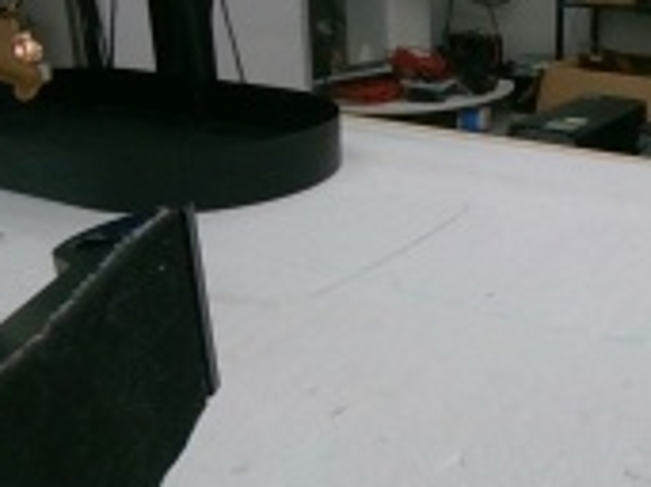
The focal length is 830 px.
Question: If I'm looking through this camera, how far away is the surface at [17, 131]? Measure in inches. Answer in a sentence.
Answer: I'd estimate 23.4 in.

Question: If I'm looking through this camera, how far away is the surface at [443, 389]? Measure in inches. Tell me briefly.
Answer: 9.8 in from the camera.

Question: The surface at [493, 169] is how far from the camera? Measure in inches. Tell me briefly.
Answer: Maybe 17.7 in.

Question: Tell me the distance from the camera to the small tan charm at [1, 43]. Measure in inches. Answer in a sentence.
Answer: The small tan charm at [1, 43] sits about 20.1 in away.

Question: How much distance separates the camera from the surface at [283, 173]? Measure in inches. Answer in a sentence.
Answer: That's 16.8 in.

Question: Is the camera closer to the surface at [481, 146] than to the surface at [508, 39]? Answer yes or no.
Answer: Yes.

